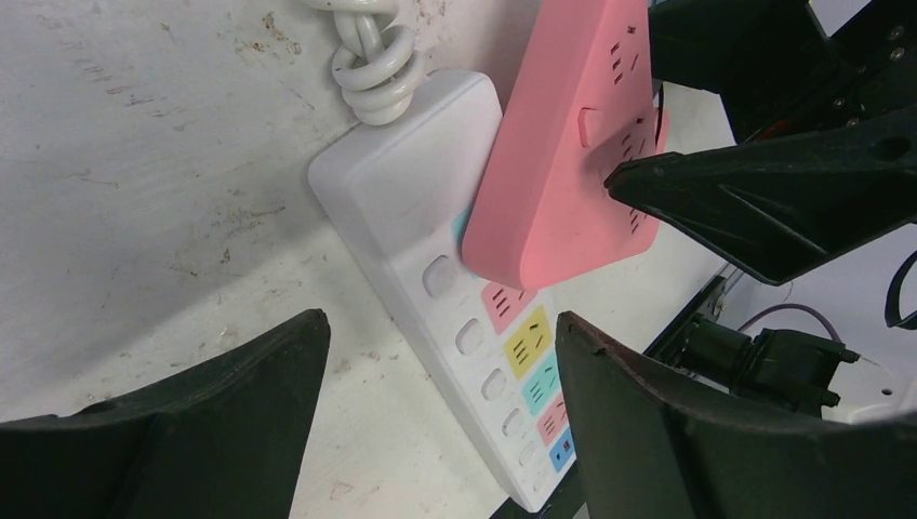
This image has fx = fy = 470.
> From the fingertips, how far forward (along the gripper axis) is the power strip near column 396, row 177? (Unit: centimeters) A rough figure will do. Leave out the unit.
5
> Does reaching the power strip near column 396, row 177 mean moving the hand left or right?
left
